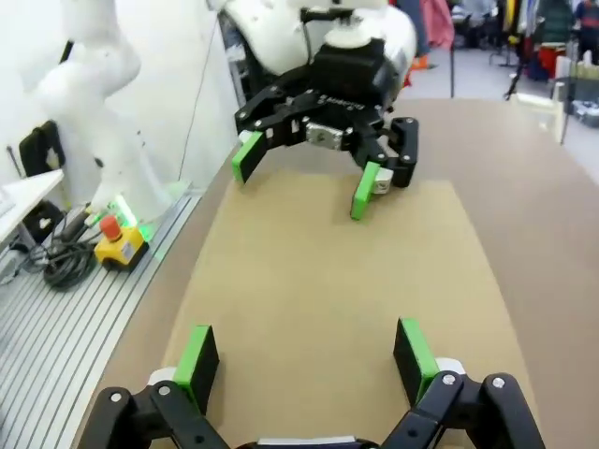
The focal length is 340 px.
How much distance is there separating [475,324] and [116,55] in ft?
2.346

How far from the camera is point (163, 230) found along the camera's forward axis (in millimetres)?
668

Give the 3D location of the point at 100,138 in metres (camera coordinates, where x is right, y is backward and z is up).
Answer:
(-0.375, -0.547, 0.175)

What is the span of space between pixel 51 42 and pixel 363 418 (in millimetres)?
2268

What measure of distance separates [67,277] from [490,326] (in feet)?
2.360

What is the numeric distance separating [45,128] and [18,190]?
970mm

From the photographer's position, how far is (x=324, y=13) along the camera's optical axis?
9.82 inches

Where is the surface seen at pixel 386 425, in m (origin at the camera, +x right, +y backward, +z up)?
(0.035, -0.122, -0.080)

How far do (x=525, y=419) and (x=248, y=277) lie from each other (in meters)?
0.159

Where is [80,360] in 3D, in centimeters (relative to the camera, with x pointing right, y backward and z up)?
(-34.9, -43.6, -20.5)

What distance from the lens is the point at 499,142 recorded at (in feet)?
1.552

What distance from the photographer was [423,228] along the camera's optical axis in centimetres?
22.0

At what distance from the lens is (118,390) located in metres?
0.096

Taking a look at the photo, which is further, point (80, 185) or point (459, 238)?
point (80, 185)

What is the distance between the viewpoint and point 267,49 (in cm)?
33.3

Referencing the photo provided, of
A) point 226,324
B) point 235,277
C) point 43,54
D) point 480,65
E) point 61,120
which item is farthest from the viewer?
point 480,65

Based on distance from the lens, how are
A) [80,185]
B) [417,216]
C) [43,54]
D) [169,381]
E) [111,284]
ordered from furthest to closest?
[80,185] > [43,54] > [111,284] > [417,216] > [169,381]

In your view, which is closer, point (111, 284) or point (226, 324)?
point (226, 324)

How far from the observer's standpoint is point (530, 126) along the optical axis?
1.680 feet

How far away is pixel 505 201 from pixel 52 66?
226.7 cm

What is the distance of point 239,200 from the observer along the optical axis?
0.260 metres

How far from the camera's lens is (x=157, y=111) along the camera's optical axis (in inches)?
59.02
